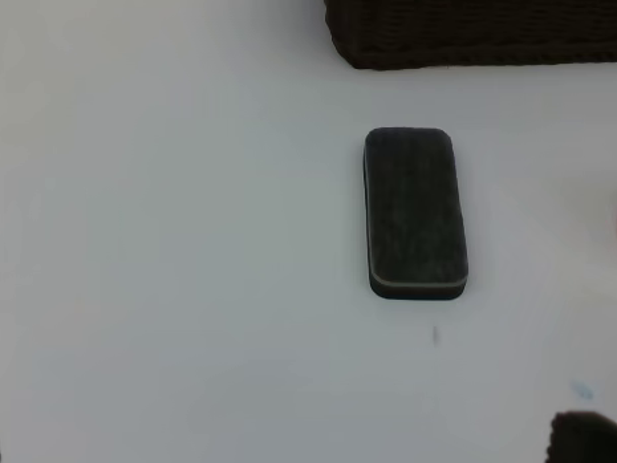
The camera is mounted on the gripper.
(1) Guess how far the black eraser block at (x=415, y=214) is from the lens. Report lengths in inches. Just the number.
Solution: 17.2
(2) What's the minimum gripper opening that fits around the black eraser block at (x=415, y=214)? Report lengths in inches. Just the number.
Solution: 2.0
